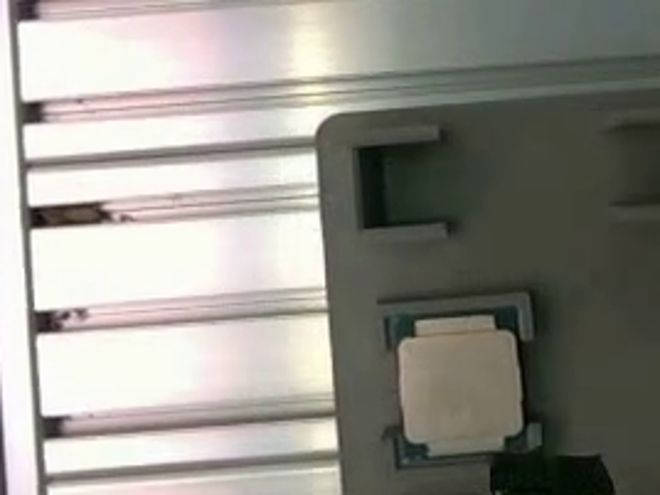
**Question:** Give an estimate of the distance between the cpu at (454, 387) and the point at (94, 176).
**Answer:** about 15.7 cm

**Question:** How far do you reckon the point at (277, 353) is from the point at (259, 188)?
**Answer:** about 6.2 cm

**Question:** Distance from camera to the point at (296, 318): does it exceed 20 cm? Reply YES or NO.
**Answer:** YES

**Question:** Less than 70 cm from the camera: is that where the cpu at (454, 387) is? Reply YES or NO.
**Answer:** YES

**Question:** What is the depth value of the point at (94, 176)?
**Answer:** about 38.7 cm

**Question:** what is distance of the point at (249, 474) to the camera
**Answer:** about 38.9 cm

